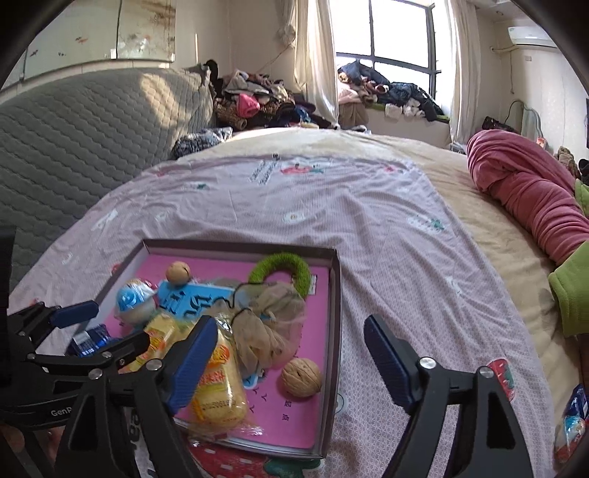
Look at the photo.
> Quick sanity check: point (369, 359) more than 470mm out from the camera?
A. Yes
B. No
B. No
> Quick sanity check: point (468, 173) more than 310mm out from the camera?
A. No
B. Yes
B. Yes
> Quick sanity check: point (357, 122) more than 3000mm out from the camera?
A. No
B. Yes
A. No
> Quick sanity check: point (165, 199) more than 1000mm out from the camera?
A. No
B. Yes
A. No
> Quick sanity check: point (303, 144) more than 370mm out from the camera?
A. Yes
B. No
A. Yes
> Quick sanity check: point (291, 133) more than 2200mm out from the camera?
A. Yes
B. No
B. No
